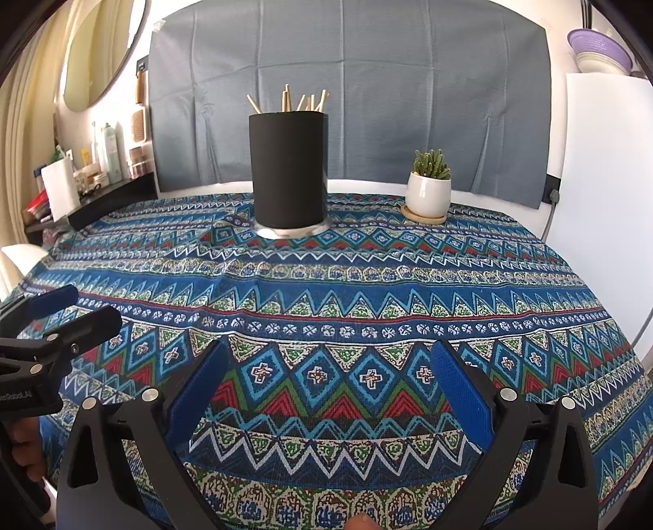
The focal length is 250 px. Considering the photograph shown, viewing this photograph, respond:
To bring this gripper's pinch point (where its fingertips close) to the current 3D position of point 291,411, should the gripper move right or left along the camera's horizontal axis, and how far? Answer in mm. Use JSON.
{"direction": "left", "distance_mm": 21}

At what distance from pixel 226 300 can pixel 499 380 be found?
0.767 feet

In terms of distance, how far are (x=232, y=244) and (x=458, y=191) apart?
1.807 feet

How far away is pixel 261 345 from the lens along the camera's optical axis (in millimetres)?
173

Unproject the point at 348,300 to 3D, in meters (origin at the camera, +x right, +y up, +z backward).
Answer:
(0.020, -0.025, -0.218)

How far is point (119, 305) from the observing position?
199 millimetres

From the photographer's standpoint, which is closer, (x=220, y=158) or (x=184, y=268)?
(x=184, y=268)

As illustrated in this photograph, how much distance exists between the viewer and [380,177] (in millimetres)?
569

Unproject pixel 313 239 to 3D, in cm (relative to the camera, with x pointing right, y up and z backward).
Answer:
(-1.5, 4.2, -32.1)

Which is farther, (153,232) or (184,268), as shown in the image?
(153,232)

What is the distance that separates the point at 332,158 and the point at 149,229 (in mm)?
429

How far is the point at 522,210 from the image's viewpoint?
0.54 metres

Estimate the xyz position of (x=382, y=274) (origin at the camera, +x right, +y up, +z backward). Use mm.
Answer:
(58, -3, -253)

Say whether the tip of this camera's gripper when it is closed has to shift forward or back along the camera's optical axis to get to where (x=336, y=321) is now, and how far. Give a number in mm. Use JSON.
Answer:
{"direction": "forward", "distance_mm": 66}

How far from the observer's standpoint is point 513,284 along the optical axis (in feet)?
0.77

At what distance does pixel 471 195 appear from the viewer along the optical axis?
55.6cm

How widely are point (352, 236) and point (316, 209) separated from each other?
6.0 centimetres

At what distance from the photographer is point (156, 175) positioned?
0.62m

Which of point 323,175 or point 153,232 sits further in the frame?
point 153,232

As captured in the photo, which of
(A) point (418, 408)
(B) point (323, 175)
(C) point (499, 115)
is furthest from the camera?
(C) point (499, 115)

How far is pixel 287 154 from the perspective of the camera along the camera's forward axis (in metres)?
0.27

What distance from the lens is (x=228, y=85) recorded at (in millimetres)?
469

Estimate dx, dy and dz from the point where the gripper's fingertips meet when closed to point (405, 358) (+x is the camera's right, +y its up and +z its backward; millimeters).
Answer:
(54, -23, -31)

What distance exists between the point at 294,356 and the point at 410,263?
16.8cm

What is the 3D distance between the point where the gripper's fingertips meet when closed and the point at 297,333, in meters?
0.06

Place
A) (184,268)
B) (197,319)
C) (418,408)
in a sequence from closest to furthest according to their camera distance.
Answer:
(418,408) → (197,319) → (184,268)

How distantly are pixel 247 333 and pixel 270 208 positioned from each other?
18.5cm
